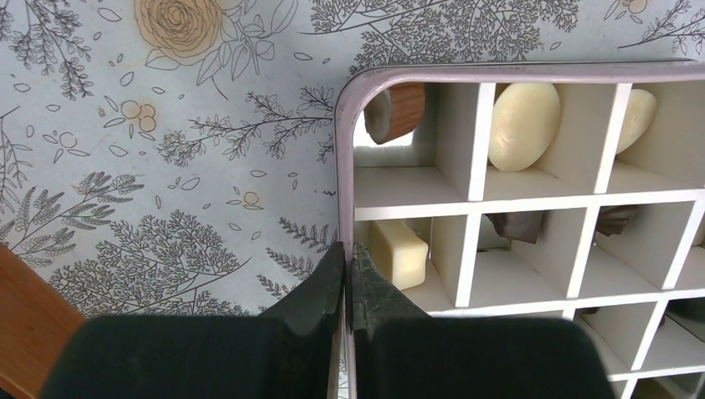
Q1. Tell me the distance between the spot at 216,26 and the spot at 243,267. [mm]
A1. That's roughly 124 millimetres.

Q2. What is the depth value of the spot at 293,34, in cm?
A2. That's 16.6 centimetres.

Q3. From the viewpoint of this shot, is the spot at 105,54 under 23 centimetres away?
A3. yes

